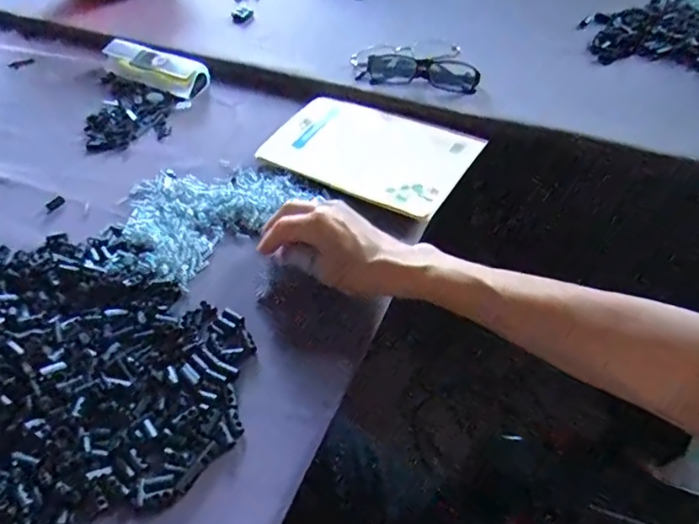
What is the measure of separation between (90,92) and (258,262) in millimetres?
414

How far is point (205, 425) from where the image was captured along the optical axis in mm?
358

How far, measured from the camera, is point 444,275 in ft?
1.22

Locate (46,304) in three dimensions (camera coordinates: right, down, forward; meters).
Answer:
(-0.254, 0.036, 0.425)

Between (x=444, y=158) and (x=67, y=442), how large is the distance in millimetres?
416

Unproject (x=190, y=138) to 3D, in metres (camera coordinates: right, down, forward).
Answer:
(-0.187, -0.146, 0.597)

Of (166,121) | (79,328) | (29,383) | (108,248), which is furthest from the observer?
(166,121)

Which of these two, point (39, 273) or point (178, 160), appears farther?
point (178, 160)

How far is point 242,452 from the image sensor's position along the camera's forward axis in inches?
13.55

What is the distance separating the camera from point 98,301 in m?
0.43

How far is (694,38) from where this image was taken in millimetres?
640

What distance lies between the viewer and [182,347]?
0.40 metres

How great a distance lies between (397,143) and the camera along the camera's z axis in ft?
1.81

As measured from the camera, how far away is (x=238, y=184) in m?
0.53

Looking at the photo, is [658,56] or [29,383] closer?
[29,383]

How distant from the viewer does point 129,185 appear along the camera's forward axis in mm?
546

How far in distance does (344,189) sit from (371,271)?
0.14m

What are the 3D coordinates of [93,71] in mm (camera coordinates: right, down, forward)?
(-358, -268, 710)

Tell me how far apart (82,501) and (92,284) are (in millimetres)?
184

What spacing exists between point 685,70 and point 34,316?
2.446 feet

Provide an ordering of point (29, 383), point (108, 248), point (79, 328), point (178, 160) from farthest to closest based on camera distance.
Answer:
point (178, 160)
point (108, 248)
point (79, 328)
point (29, 383)

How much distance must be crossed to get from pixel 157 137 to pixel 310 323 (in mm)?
339

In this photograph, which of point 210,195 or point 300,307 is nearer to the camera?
point 300,307
